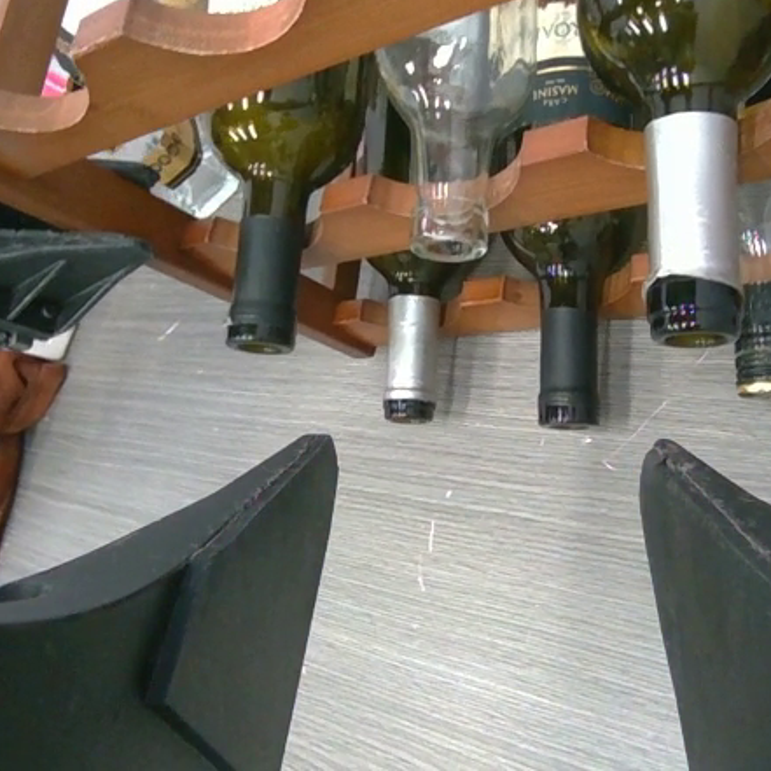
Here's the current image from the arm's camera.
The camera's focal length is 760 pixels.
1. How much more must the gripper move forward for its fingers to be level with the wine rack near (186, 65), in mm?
136 mm more.
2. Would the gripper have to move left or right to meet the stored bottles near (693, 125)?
Right.
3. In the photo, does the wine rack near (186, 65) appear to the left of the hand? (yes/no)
Yes
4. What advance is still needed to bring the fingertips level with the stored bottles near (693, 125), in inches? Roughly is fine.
5 in.
